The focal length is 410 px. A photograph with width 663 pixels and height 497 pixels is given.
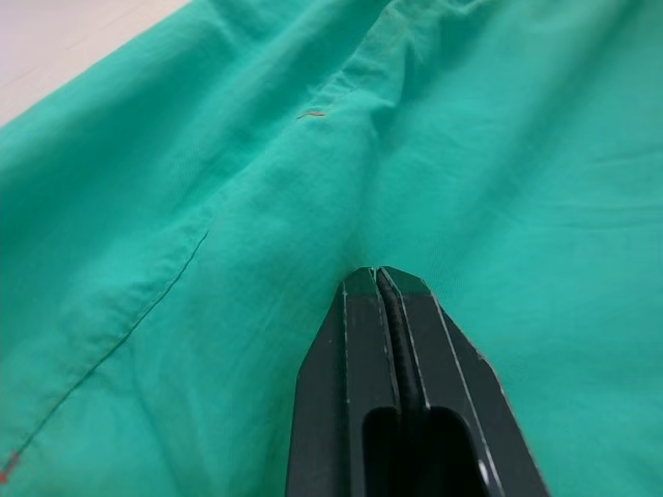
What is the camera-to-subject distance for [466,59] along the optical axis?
12.4 centimetres

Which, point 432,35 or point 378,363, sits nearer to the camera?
point 378,363

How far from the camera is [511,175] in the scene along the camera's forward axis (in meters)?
0.111

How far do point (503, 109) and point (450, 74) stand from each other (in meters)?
0.019

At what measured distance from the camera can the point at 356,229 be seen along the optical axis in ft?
0.308

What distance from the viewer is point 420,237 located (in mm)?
101

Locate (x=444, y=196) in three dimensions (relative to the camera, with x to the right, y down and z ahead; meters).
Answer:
(0.029, -0.013, 0.106)

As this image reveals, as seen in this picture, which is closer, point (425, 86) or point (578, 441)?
point (578, 441)

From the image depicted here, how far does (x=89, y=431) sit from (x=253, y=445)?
0.032 metres

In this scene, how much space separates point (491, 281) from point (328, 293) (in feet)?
0.140

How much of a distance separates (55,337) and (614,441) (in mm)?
112

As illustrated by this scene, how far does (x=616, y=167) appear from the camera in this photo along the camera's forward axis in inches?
4.40

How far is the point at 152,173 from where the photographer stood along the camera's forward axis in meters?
0.102

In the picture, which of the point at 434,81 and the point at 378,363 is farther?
the point at 434,81

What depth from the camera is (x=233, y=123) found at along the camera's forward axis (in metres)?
0.108

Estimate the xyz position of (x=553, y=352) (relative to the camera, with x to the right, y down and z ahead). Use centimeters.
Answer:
(4.8, 2.3, 8.8)

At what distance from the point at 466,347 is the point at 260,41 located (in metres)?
0.103

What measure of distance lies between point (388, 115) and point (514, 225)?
0.145ft

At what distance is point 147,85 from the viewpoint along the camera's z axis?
10.6 cm

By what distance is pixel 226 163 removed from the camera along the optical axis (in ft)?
0.339

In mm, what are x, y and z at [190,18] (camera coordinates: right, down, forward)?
(-41, -66, 117)
